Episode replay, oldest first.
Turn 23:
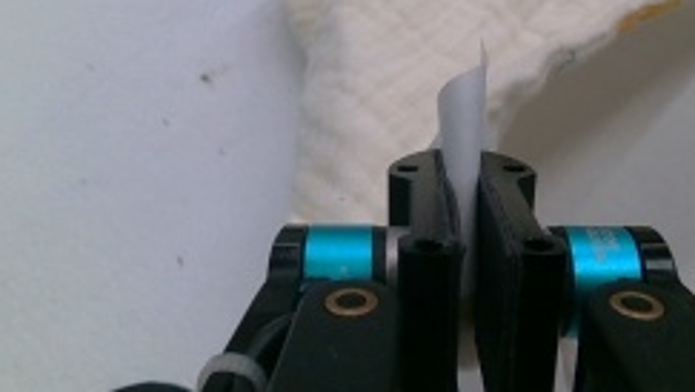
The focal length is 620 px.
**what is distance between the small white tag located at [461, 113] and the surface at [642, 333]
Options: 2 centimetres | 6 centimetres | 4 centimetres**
6 centimetres

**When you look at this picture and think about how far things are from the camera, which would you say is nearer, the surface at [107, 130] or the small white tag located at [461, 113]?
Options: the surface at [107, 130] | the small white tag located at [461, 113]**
the small white tag located at [461, 113]

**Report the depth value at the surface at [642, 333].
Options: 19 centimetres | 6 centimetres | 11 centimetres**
6 centimetres

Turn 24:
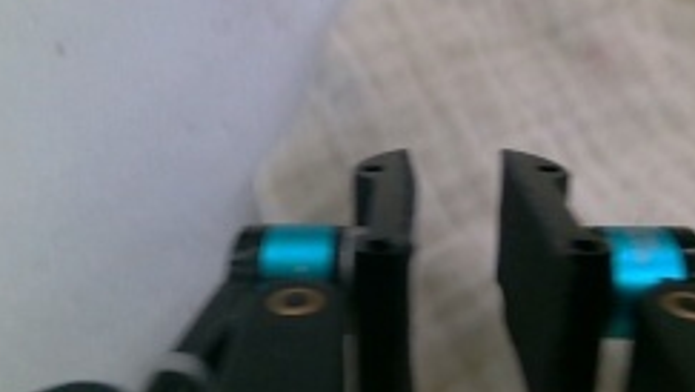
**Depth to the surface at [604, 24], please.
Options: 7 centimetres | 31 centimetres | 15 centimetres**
15 centimetres

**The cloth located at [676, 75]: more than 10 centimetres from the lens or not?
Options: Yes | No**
Yes

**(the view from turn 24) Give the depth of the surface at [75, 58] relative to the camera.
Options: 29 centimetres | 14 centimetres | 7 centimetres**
14 centimetres

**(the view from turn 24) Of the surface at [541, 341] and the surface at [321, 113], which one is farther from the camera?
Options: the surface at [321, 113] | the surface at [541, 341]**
the surface at [321, 113]

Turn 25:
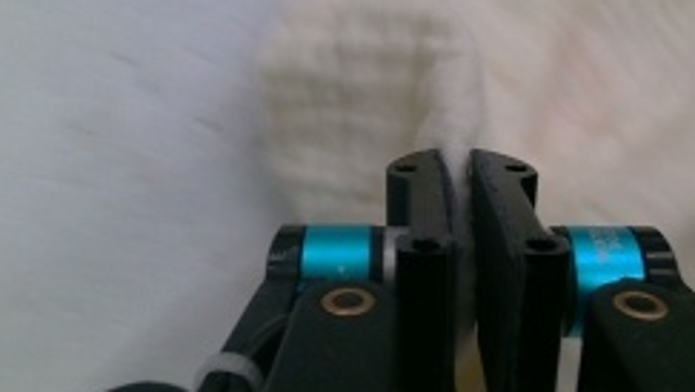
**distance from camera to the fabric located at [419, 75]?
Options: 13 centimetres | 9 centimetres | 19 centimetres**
13 centimetres

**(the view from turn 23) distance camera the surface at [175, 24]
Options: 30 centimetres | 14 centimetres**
30 centimetres

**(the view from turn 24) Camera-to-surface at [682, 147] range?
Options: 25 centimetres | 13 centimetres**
13 centimetres

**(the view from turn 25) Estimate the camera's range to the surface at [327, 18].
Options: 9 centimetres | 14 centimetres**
14 centimetres

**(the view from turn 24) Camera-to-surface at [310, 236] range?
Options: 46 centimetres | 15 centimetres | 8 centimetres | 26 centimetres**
8 centimetres

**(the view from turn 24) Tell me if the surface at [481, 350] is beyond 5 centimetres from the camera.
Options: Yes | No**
Yes

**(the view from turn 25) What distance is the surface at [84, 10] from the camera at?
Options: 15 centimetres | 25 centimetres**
15 centimetres

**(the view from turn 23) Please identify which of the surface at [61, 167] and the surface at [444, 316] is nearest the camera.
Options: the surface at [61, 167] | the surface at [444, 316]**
the surface at [444, 316]

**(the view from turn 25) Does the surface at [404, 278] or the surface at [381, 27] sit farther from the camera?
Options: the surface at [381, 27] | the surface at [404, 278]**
the surface at [381, 27]

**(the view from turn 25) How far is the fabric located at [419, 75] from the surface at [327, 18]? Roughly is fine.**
3 centimetres.

